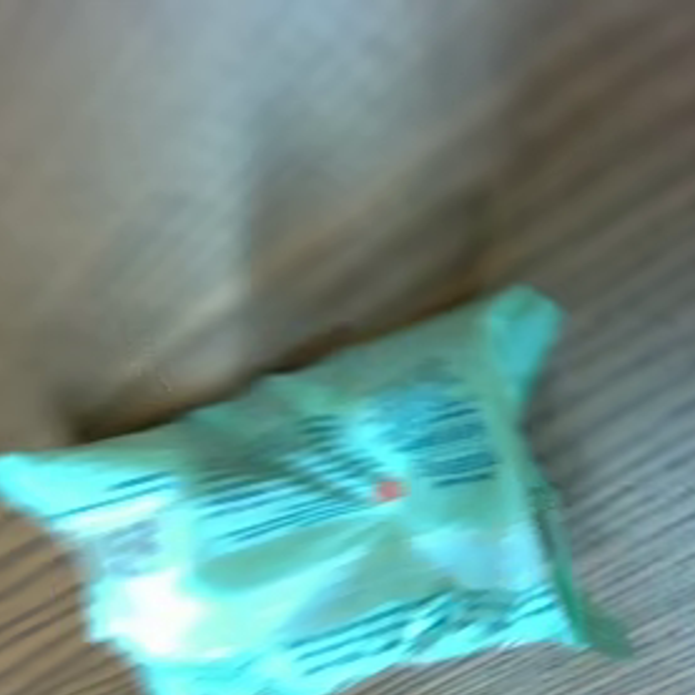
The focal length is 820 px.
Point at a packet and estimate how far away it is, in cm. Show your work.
Location: (309, 535)
Opposite edges: (264, 380), (361, 678)
Span in pixels = √((361 − 264)² + (678 − 380)²) = 313 px
Actual span ≈ 6.7 cm
Depth = focal length × actual span / span in pixels = 820 × 6.7 / 313 = 17.6 cm
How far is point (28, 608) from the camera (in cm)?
23.5
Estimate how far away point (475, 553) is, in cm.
15.7
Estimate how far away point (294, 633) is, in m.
0.17
